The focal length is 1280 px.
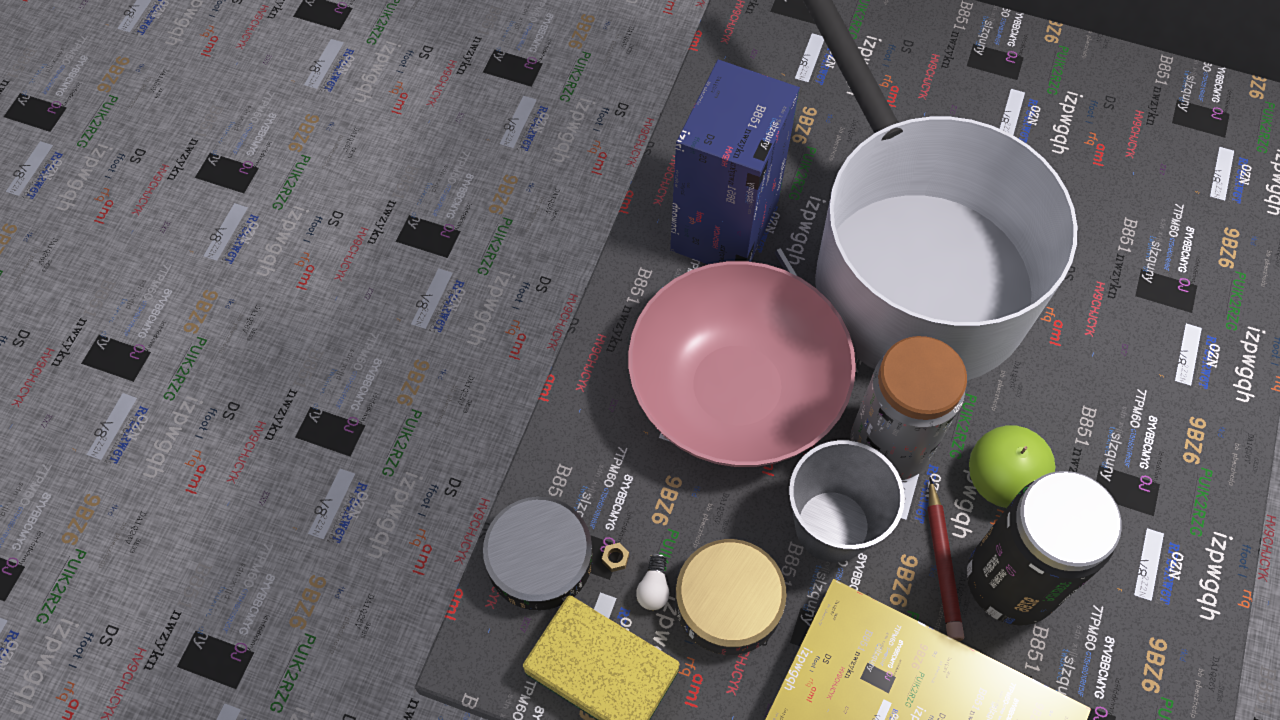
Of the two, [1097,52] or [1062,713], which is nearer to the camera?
[1062,713]

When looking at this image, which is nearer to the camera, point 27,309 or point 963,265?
point 963,265

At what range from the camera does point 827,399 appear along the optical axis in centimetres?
106.8

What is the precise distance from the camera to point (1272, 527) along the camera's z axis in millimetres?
1884

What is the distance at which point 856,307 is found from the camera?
1.050 meters

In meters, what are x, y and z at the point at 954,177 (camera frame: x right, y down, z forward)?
(0.282, -0.163, 1.150)

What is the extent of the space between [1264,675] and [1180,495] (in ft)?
2.968

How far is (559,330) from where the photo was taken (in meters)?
2.020

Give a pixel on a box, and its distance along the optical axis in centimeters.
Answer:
(731, 164), 100.6 centimeters

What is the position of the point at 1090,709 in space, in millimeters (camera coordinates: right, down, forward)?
(333, 258, 948)

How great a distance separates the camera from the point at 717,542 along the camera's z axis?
1.004 metres

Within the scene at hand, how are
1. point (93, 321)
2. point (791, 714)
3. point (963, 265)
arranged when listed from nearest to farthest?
point (791, 714) < point (963, 265) < point (93, 321)

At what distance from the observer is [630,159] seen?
2.163 meters

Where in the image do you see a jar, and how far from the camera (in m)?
(911,402), 0.943 m

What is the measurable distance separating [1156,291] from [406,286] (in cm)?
123.4

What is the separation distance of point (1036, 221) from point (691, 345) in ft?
1.039

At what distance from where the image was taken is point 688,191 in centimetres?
106.4

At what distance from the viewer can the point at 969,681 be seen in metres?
0.957

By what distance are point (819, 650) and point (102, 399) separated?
1390 millimetres
